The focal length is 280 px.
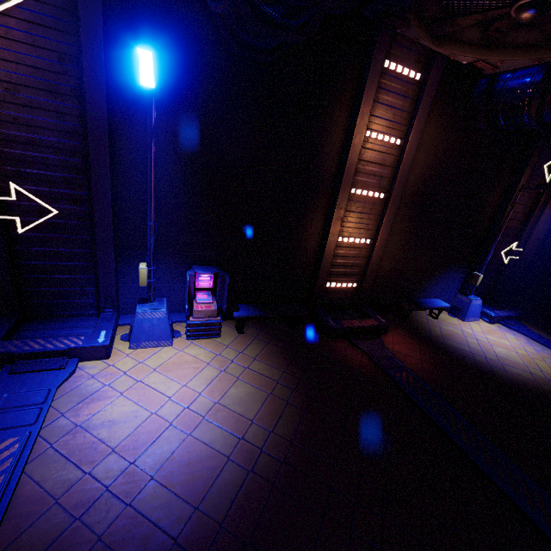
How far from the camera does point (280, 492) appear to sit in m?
4.55

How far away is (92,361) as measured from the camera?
254 inches

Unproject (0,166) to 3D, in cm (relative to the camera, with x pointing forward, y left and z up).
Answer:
(579, 578, 229)

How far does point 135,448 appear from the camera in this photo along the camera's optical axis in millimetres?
4809

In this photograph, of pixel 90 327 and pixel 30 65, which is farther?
pixel 90 327

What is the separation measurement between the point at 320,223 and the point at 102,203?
627 cm

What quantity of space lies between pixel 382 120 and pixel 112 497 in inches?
423

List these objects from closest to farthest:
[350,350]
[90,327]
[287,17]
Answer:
[287,17], [90,327], [350,350]

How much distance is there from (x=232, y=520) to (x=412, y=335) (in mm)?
8531

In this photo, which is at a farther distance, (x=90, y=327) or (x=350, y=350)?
(x=350, y=350)

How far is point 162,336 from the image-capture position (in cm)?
725

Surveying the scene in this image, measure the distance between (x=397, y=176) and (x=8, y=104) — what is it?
397 inches

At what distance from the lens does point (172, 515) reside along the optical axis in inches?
158

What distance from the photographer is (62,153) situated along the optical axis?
6059 mm

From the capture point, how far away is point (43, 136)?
5840 millimetres

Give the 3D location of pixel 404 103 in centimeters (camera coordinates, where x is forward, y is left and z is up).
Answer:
(845, -395, 527)

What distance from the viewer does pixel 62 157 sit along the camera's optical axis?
609cm

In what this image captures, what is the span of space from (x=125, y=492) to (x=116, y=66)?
8079 millimetres

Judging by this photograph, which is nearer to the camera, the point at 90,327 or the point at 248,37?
the point at 248,37

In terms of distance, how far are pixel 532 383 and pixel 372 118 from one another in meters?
9.64

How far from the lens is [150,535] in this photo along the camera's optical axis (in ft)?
12.4

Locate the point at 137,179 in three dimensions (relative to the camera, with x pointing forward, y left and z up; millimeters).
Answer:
(6918, 3470, 2410)

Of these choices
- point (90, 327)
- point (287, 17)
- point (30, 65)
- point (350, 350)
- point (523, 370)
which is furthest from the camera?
point (523, 370)
